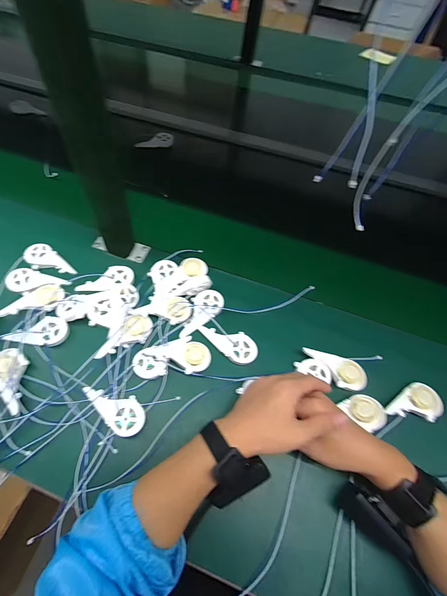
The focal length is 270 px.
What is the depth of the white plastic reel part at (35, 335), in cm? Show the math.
Opposite edges: (4, 336), (65, 340)
Actual size ≈ 9.3 cm
Size in the image = √((65 − 4)² + (340 − 336)²) = 61 px
Depth = focal length × actual size / size in the image = 270 × 9.3 / 61 = 41.2 cm
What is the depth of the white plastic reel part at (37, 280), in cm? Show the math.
Opposite edges: (4, 280), (69, 282)
Actual size ≈ 11.2 cm
Size in the image = √((69 − 4)² + (282 − 280)²) = 65 px
Depth = focal length × actual size / size in the image = 270 × 11.2 / 65 = 46.5 cm
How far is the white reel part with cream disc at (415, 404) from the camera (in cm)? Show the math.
Opposite edges: (388, 403), (443, 413)
Actual size ≈ 7.8 cm
Size in the image = √((443 − 388)² + (413 − 403)²) = 56 px
Depth = focal length × actual size / size in the image = 270 × 7.8 / 56 = 37.6 cm
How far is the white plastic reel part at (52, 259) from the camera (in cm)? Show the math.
Opposite edges: (22, 259), (75, 269)
Actual size ≈ 9.4 cm
Size in the image = √((75 − 22)² + (269 − 259)²) = 54 px
Depth = focal length × actual size / size in the image = 270 × 9.4 / 54 = 47.0 cm
